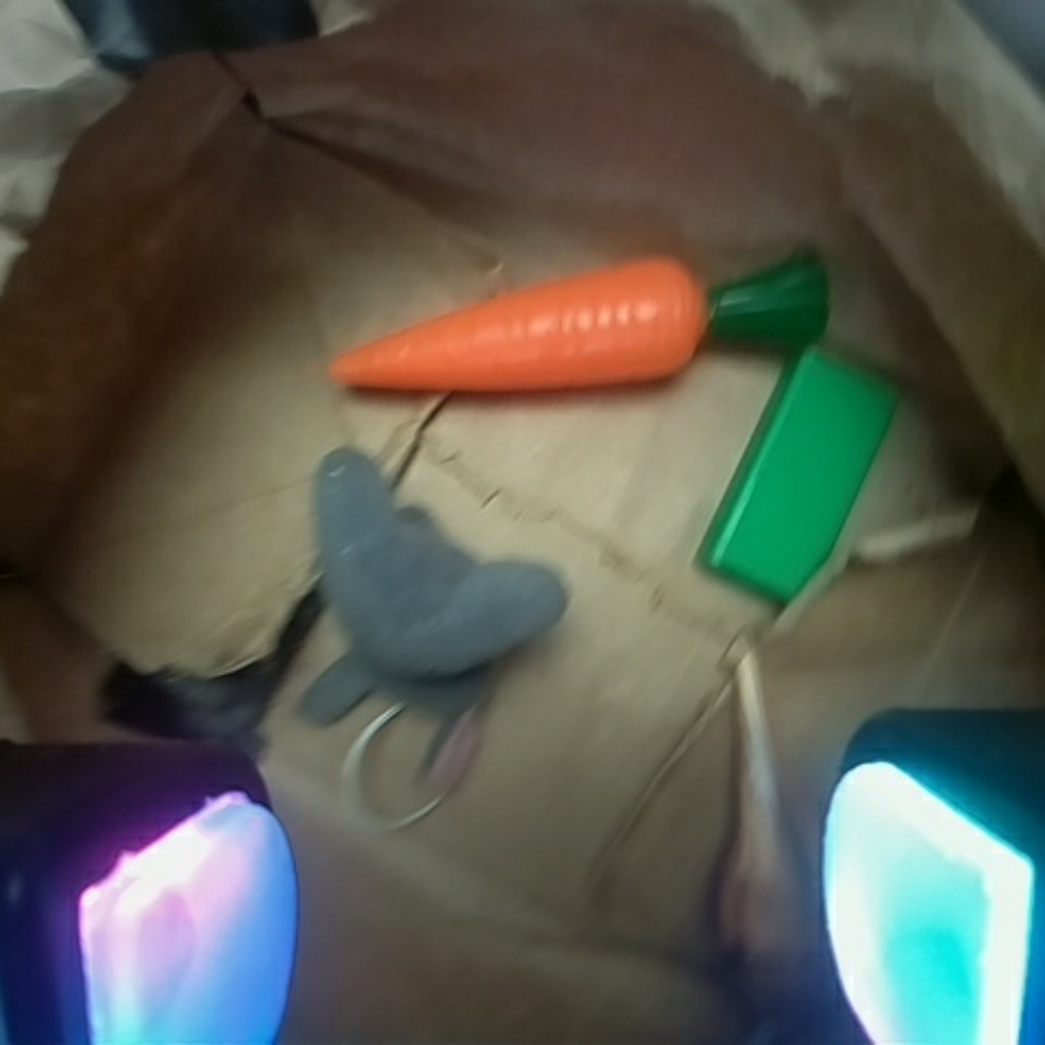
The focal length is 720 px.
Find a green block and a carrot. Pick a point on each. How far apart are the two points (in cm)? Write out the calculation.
Green block: pixel (802, 477), depth ≈ 18.5 cm
Carrot: pixel (525, 336), depth ≈ 18.2 cm
Gap across the image ≈ 8.0 cm
Depth gap = 18.5 - 18.2 = 0.3 cm
Straight-line distance = √(gap across the image² + depth gap²) = √(8.0² + 0.3²) = 8.0 cm
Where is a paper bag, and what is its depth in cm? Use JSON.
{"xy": [59, 131], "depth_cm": 11.4}
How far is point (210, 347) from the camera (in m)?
0.207
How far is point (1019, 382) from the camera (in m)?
0.136
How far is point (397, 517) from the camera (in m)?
0.159
